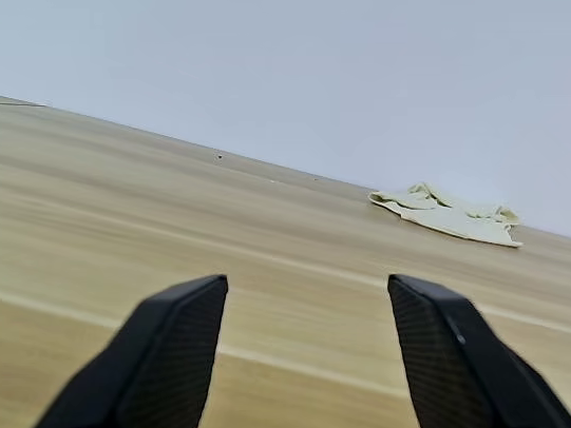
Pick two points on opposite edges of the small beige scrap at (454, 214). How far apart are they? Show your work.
True size ≈ 21.5 cm
Endpoints: (379, 192), (509, 230)
Size in pixels = √((509 − 379)² + (230 − 192)²) = 135 px
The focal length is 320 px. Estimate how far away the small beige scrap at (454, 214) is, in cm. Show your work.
Depth = focal length × true size ÷ size in pixels = 320 × 21.5 ÷ 135 = 51.0 cm
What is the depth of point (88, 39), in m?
0.518
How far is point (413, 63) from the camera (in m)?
0.495
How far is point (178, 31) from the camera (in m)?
0.502
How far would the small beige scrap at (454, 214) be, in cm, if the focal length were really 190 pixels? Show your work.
Depth = focal length × true size ÷ size in pixels = 190 × 21.5 ÷ 135 = 30.3 cm
